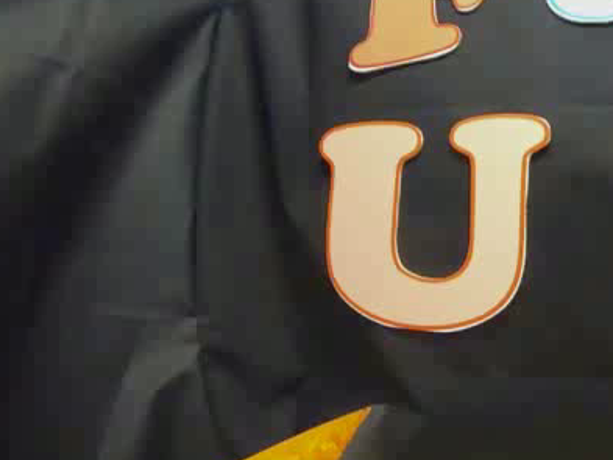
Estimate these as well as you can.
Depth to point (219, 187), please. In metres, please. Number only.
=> 0.873
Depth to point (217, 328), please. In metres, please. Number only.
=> 0.811
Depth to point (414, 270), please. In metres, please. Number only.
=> 0.623
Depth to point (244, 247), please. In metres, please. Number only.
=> 0.840
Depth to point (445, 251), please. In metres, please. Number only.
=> 0.601
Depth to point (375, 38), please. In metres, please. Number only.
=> 0.747
